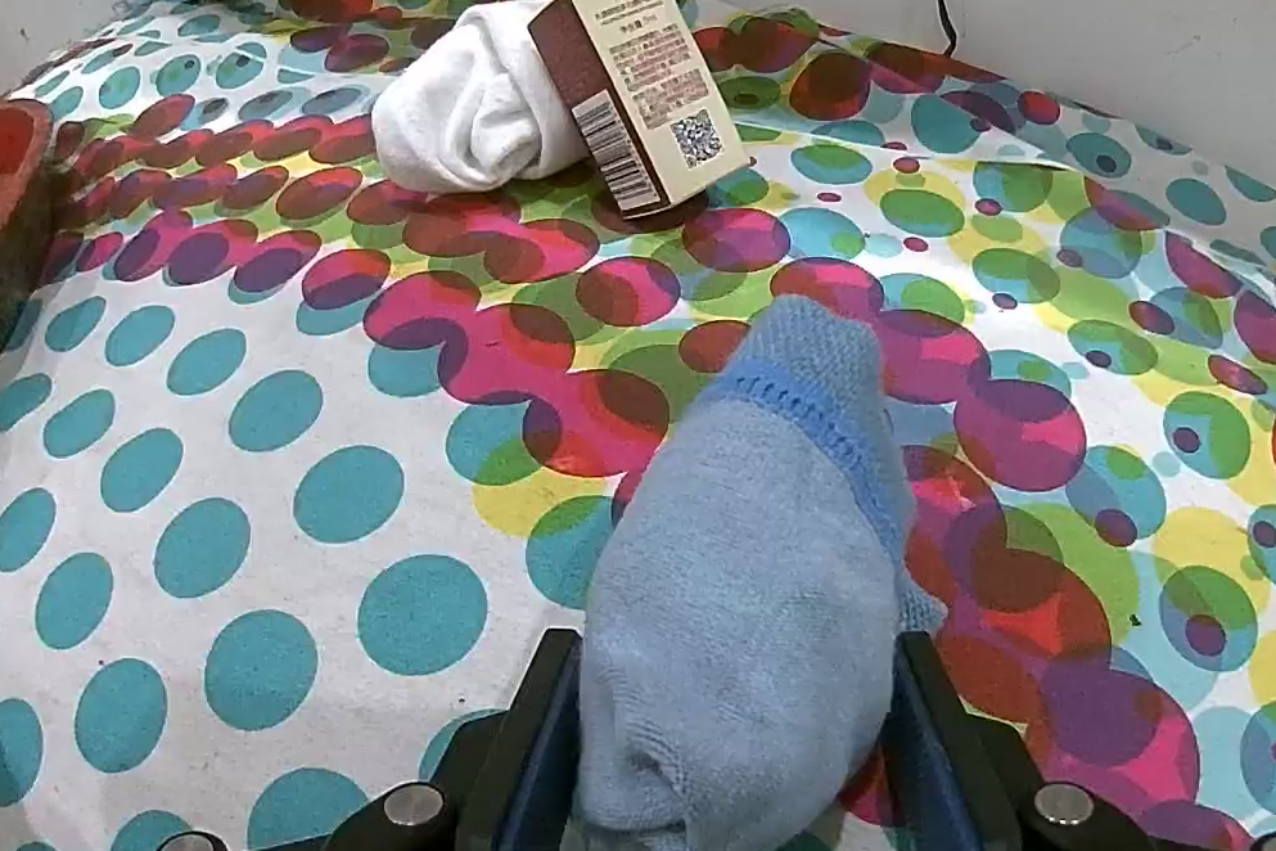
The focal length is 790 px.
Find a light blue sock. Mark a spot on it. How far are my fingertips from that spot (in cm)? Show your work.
Where the fingertips would meet: at (742, 673), depth ≈ 12.9 cm
Light blue sock: at (753, 593), depth ≈ 7.9 cm
Forward = object depth − fingertip depth = 7.9 − 12.9 = -5.0 cm
Right of the fingertips ≈ 0.1 cm
Down from the fingertips ≈ -2.3 cm
Distance = √(forward² + right² + down²) = √((-5.0)² + 0.1² + (-2.3)²) = 5.5 cm
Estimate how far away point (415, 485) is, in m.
0.148
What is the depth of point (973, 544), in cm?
14.4
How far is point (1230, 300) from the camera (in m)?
0.194
